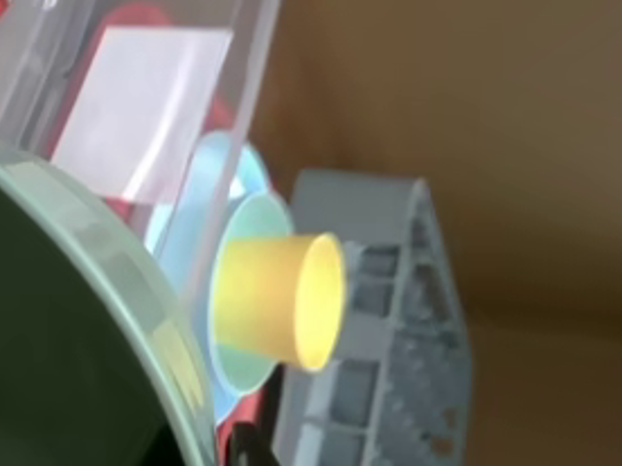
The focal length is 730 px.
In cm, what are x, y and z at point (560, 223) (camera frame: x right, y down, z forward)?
(29.6, -1.2, 92.8)

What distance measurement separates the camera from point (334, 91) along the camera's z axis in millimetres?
680

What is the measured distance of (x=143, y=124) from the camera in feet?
0.914

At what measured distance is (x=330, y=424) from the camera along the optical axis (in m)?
0.531

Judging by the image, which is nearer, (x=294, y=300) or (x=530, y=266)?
(x=294, y=300)

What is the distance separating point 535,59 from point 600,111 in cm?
9.5

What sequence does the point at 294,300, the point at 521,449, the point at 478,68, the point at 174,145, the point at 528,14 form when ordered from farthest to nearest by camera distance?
the point at 521,449 > the point at 478,68 > the point at 528,14 > the point at 294,300 > the point at 174,145

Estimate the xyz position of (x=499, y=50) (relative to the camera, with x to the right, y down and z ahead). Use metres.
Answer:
(0.173, -0.171, 0.702)

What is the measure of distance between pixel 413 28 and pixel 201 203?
49.6cm

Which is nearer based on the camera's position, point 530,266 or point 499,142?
point 499,142

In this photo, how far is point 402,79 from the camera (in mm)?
762

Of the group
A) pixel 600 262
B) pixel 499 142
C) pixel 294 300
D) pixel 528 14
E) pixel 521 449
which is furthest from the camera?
pixel 521 449

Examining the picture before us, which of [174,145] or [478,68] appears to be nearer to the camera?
[174,145]

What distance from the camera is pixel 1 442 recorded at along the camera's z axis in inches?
4.94

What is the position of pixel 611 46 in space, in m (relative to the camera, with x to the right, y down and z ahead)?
(0.261, -0.165, 0.670)

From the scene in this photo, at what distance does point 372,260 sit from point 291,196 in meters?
0.086

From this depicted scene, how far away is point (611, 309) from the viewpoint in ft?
3.533

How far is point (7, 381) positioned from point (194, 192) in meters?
0.140

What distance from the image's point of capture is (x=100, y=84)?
0.297 metres

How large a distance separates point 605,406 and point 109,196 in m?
0.978

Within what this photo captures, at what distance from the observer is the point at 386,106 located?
80.5 cm

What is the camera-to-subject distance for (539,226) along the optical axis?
3.076 ft

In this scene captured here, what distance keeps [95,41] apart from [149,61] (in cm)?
3.6
